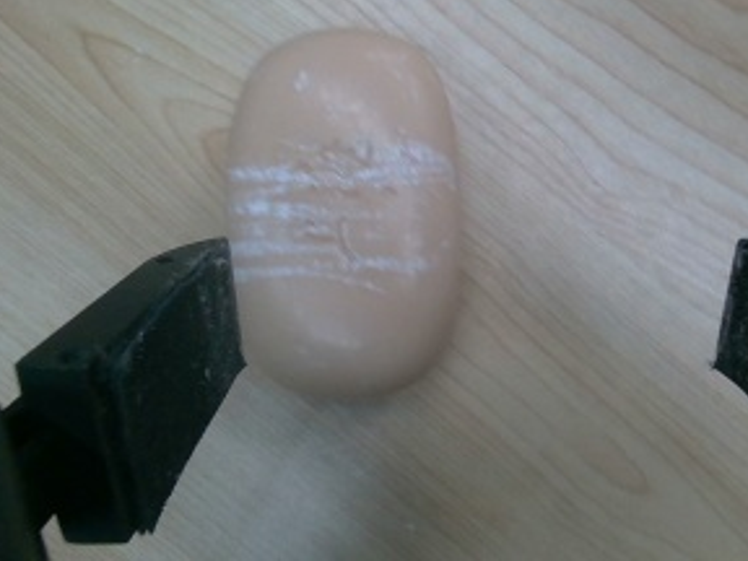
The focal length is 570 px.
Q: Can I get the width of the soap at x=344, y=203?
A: Approx. 5.4 cm.
